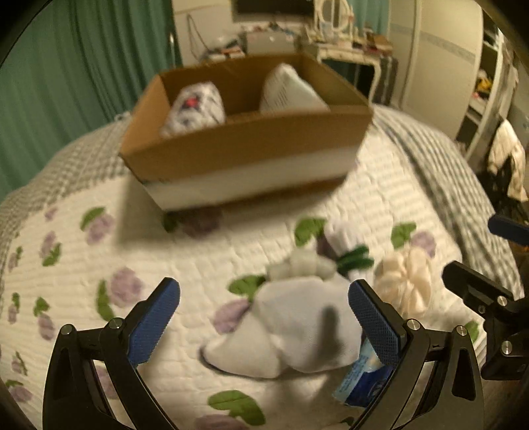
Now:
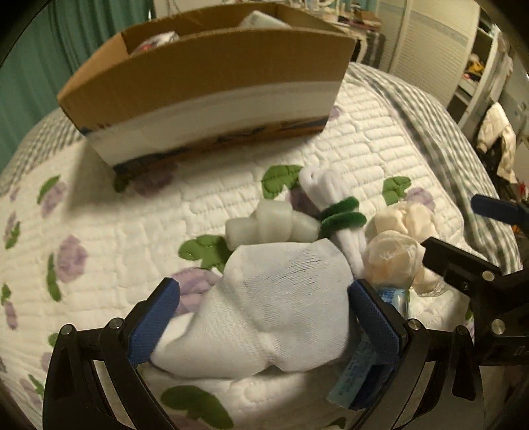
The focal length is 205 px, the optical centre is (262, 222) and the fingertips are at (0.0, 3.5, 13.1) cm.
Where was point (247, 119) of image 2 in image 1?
[283, 181]
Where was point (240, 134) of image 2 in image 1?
[277, 191]
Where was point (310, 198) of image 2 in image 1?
[331, 245]
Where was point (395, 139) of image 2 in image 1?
[405, 186]
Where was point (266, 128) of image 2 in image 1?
[298, 186]
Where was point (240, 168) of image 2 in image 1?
[276, 219]
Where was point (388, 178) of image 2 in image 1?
[396, 225]
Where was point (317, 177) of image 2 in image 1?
[337, 228]
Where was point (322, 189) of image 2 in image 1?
[340, 239]
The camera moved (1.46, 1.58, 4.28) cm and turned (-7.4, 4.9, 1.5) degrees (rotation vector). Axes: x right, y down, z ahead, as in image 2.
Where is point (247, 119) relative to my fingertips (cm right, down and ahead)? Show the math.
Same point in image 1: (283, 181)
Lens distortion: too large to triangulate
Estimated depth ~ 14.6 cm
Right of the camera ~ -1.2 cm
Down from the camera ~ -8.0 cm
Offset = (right, down, depth) - fingertips = (-1.2, -8.0, 14.6) - (0.0, 3.5, 13.1) = (-1.2, -11.5, 1.5) cm
If I closed now, would that point be between the fingertips? no
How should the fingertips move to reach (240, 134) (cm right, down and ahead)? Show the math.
Same point in image 1: (277, 191)
Lens distortion: too large to triangulate
Estimated depth ~ 16.2 cm
Right of the camera ~ -1.8 cm
Down from the camera ~ -7.4 cm
Offset = (right, down, depth) - fingertips = (-1.8, -7.4, 16.2) - (0.0, 3.5, 13.1) = (-1.8, -10.9, 3.1) cm
If I closed now, would that point be between the fingertips? no
